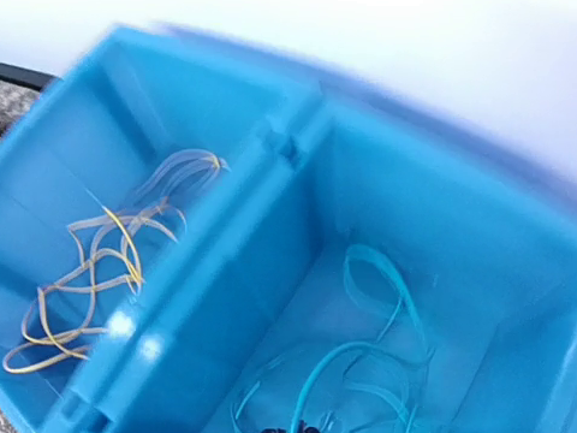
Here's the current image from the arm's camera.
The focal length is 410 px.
Need to know the nearer one: the surface at (137, 12) or the surface at (468, 226). Answer: the surface at (468, 226)
Along the viewing direction, how far away is the surface at (277, 233)? (Unit: cm) Answer: 18.3 centimeters
Please tell me the depth of the surface at (372, 413) as seen from the camera. (Unit: cm) Answer: 21.7 centimeters
Camera distance of the surface at (551, 161)? (Unit: cm) Answer: 20.2 centimeters
I'd like the distance from the camera to the surface at (404, 159). (Unit: cm) Answer: 17.3 centimeters
What is the distance between the camera and the surface at (344, 232)? (Unit: cm) Answer: 26.2 centimeters
I'm wondering how far the surface at (137, 12) is from the surface at (404, 159). (Unit: cm) Answer: 21.7 centimeters
